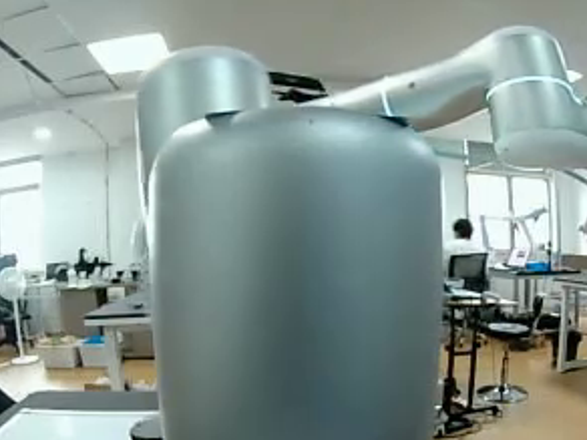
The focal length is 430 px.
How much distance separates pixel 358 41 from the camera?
319.5 centimetres

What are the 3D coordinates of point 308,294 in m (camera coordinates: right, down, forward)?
(0.002, 0.012, 0.065)

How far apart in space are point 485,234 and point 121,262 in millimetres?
4519

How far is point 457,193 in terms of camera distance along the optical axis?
17.122 ft

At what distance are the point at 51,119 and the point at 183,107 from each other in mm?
4575

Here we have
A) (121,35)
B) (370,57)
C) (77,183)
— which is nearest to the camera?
(121,35)

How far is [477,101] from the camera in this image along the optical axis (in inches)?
20.98

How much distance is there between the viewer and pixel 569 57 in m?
2.945

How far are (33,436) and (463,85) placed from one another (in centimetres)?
79.6

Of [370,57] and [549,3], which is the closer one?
[549,3]

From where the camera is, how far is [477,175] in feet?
17.315

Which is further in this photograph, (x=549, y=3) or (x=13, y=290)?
(x=13, y=290)

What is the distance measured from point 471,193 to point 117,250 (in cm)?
461.0

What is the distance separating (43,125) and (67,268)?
5.393 feet

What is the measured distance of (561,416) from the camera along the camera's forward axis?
6.432ft

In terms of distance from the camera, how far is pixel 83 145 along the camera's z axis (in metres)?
5.084

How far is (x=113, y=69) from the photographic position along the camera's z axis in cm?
325.6

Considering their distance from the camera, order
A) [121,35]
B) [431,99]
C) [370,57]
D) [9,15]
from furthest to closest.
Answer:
[370,57]
[121,35]
[9,15]
[431,99]

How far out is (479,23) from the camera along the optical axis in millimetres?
2699

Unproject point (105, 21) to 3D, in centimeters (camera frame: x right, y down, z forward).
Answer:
(-126.3, -142.4, 250.1)

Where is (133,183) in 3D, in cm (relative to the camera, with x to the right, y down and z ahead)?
(-202.6, -51.7, 517.6)

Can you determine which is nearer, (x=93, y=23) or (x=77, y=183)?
(x=93, y=23)

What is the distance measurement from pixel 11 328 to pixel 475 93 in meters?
5.262
